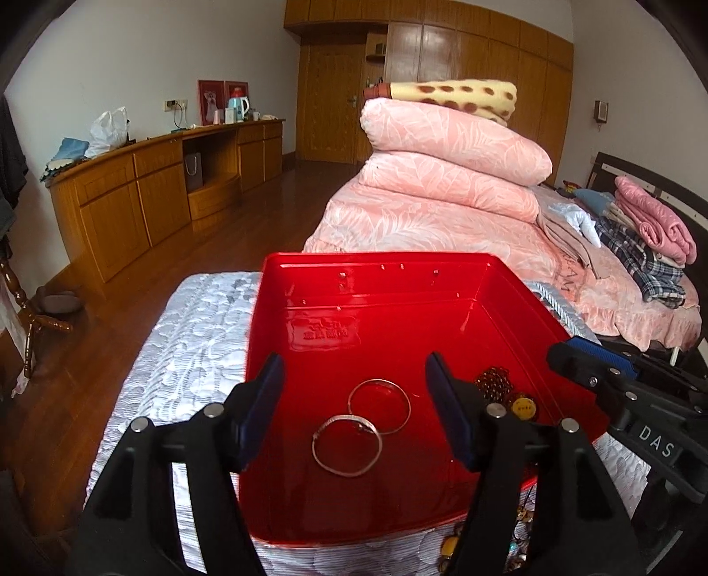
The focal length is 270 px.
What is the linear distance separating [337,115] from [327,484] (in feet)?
13.107

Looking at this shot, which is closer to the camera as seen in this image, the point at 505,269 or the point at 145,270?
the point at 505,269

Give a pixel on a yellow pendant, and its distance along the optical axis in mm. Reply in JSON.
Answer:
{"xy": [522, 407], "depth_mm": 179}

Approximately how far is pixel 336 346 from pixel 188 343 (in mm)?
147

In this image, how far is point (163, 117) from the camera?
1.302 meters

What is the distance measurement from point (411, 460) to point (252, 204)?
6.988 ft

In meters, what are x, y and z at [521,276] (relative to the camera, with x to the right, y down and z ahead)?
(0.455, -0.041, 0.649)

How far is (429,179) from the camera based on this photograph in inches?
30.60

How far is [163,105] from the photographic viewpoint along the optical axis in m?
1.247

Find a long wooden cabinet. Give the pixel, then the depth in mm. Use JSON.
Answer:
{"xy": [132, 190], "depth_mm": 963}

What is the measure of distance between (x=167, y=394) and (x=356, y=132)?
12.652 feet

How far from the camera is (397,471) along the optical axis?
0.505 ft

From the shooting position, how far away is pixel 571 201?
1.513 m

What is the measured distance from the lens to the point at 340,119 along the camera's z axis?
323.2 cm

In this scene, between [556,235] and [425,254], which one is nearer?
[425,254]

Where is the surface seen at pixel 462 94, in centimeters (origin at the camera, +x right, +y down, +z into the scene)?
(34.1, -62.9, 65.6)

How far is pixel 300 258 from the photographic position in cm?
24.7

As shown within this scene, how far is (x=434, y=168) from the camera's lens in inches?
30.01

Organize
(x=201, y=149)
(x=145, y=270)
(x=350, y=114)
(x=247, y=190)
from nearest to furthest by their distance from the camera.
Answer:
1. (x=145, y=270)
2. (x=201, y=149)
3. (x=247, y=190)
4. (x=350, y=114)

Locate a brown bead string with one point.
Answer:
[491,383]

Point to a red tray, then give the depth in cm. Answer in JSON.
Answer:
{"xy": [376, 265], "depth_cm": 26.8}
